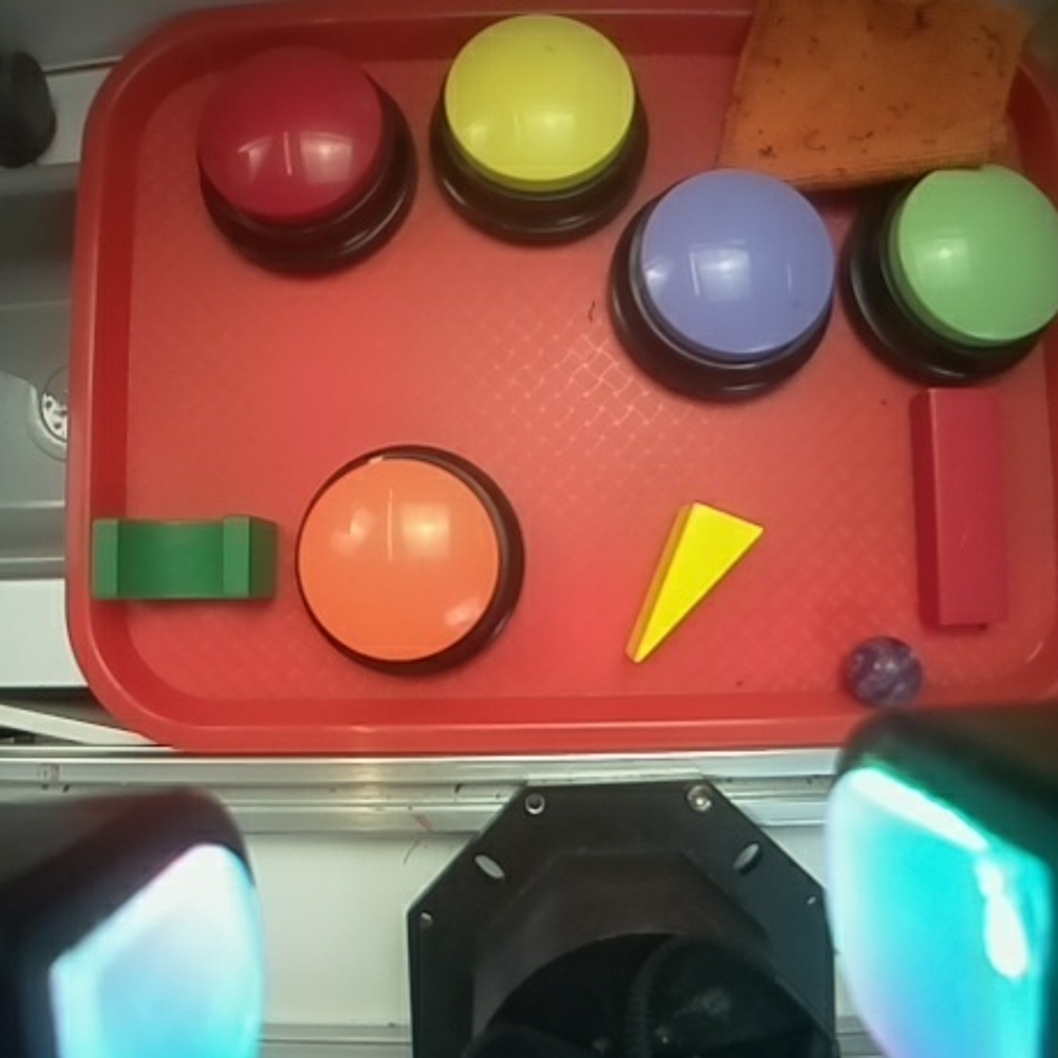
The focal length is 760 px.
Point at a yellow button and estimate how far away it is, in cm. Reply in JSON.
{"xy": [535, 97], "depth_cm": 27.3}
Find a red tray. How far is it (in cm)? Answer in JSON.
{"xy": [233, 381], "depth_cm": 30.1}
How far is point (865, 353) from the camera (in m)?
0.30
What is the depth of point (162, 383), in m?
0.30
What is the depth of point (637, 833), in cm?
26.9
